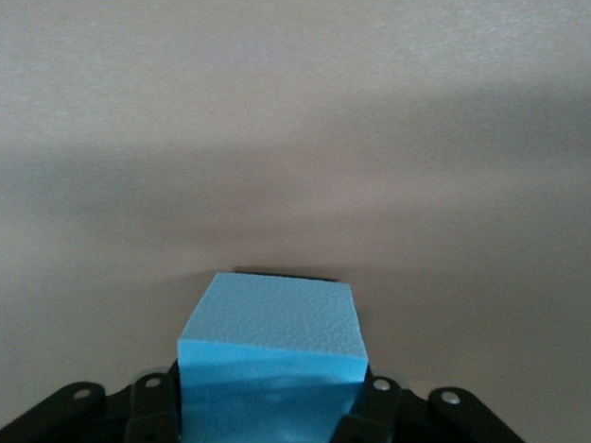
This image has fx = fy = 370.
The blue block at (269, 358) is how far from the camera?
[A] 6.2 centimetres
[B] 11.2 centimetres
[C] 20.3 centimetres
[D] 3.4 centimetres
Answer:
[B] 11.2 centimetres
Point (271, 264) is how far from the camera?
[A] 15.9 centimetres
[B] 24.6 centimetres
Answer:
[A] 15.9 centimetres
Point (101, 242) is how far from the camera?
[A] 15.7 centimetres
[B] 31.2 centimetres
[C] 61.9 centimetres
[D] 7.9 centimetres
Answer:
[A] 15.7 centimetres
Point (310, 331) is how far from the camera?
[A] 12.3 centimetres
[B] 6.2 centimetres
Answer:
[A] 12.3 centimetres
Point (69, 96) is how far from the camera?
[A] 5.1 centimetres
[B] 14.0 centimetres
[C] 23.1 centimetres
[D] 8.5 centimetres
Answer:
[B] 14.0 centimetres
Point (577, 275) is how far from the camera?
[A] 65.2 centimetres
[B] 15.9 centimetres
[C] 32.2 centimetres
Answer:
[B] 15.9 centimetres
